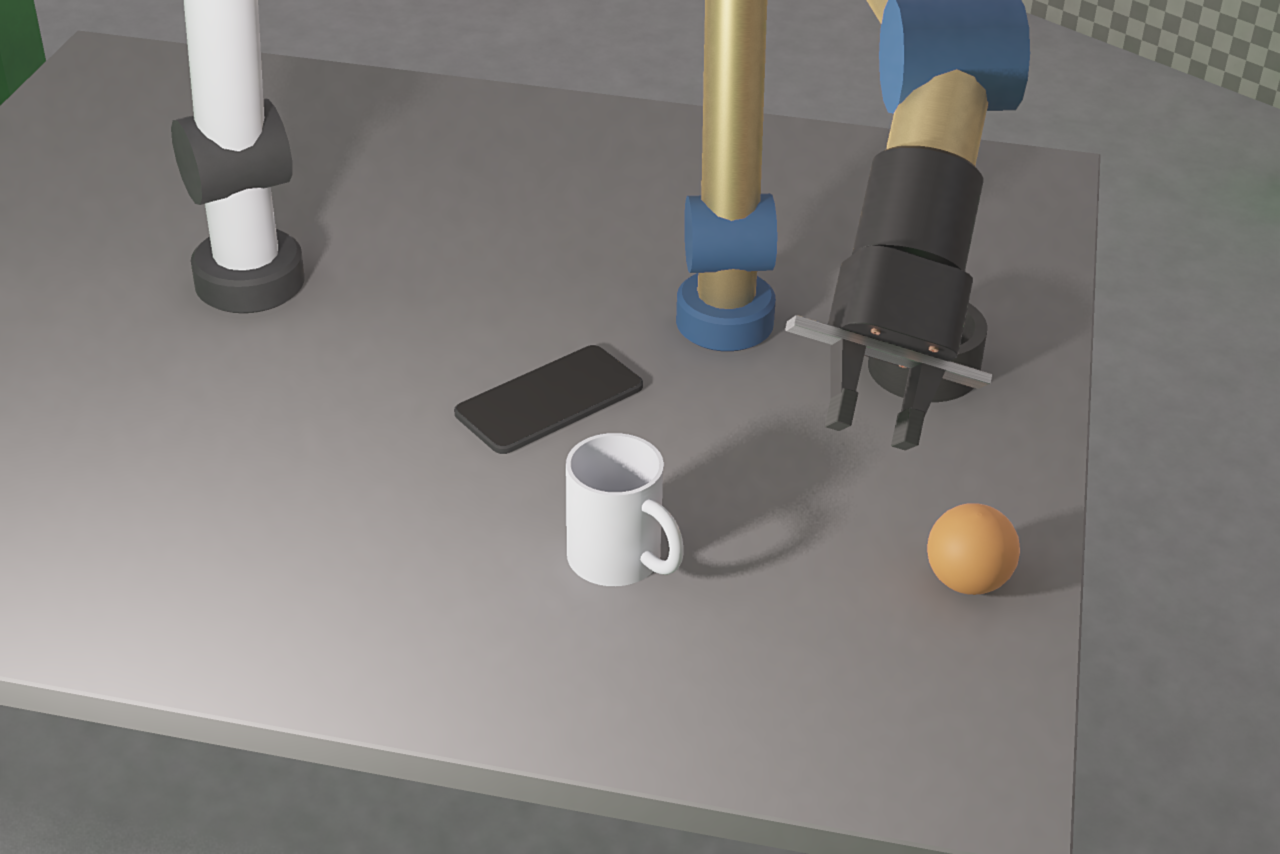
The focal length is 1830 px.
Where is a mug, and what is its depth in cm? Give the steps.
Location: (621, 520)
Endpoints: (596, 435), (633, 582)
Size in the image = √((633 - 596)² + (582 - 435)²) = 152 px
Actual size ≈ 11.2 cm
Distance = focal length × actual size / size in the image = 1830 × 11.2 / 152 = 134.8 cm
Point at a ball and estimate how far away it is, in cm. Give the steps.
Location: (973, 549)
Endpoints: (953, 508), (993, 589)
Size in the image = √((993 - 953)² + (589 - 508)²) = 90 px
Actual size ≈ 6.5 cm
Distance = focal length × actual size / size in the image = 1830 × 6.5 / 90 = 132.2 cm
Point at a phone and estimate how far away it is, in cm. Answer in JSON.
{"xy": [547, 399], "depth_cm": 151.0}
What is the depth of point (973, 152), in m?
1.016
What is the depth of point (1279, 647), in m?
2.613
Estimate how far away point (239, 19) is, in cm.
143.6
